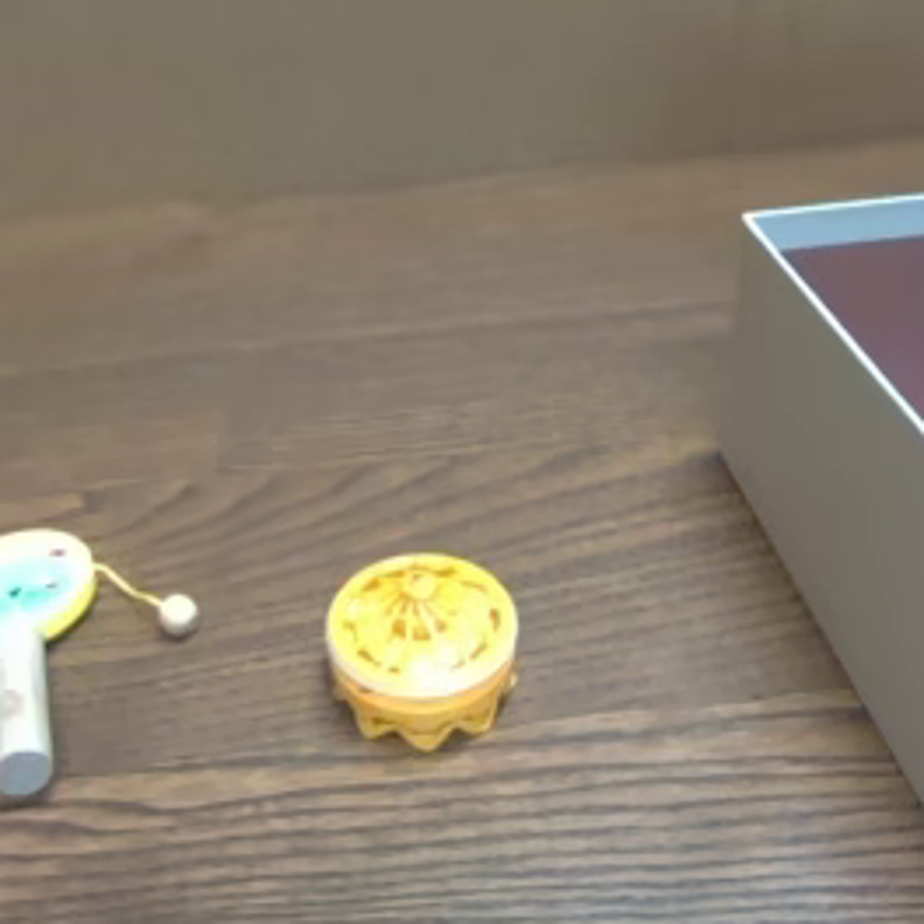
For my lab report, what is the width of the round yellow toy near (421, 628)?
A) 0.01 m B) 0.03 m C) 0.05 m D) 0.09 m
C) 0.05 m
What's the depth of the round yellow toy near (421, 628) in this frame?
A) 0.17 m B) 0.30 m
B) 0.30 m
